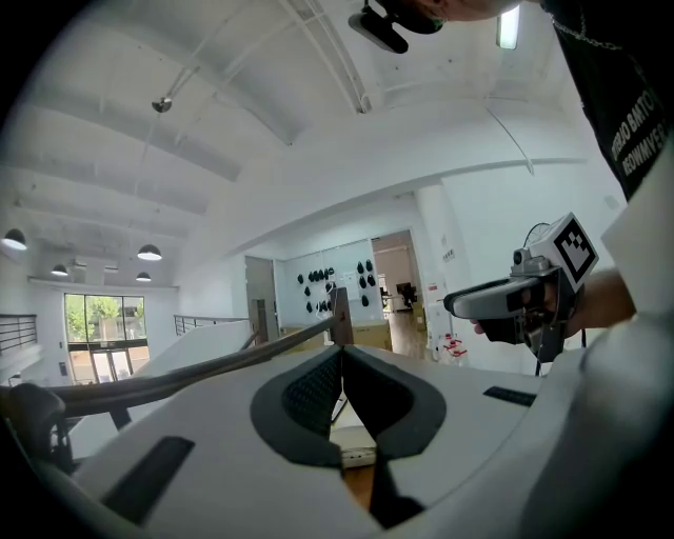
Q: What's the range from the camera to the spot at (272,131) in m?
A: 1.65 m
Q: What's the range from the camera to the spot at (304,257) in m?
A: 4.01 m
Q: What's the range from the camera to the spot at (223,343) in m?
A: 1.65 m
